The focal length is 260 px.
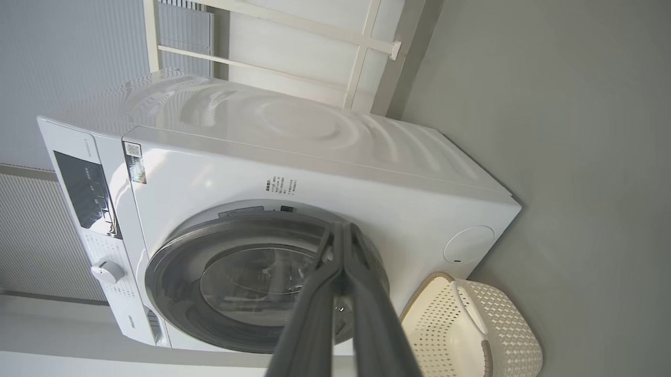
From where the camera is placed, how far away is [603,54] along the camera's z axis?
376mm

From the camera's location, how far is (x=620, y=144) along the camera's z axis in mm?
346

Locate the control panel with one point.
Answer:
(84, 194)

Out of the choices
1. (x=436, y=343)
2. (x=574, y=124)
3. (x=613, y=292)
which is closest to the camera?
(x=613, y=292)

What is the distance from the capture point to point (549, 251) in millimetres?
432

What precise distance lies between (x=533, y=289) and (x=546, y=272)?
0.040 meters

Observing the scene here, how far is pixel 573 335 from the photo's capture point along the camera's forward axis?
0.372m

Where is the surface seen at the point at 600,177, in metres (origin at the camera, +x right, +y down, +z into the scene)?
(0.402, -0.014, 0.368)

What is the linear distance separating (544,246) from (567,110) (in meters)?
0.242

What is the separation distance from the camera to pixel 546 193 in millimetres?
452

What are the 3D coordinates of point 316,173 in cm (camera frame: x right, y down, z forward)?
(-2.5, -2.1, 37.8)

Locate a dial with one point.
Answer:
(107, 271)

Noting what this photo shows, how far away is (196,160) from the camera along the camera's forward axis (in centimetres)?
34.6

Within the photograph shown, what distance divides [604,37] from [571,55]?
54 mm

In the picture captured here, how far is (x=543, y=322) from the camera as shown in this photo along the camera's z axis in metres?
0.416

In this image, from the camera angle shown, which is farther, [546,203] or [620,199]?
[546,203]

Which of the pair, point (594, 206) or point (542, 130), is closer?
point (594, 206)

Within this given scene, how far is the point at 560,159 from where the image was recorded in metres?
0.433

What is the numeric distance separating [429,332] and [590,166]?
1.534 feet
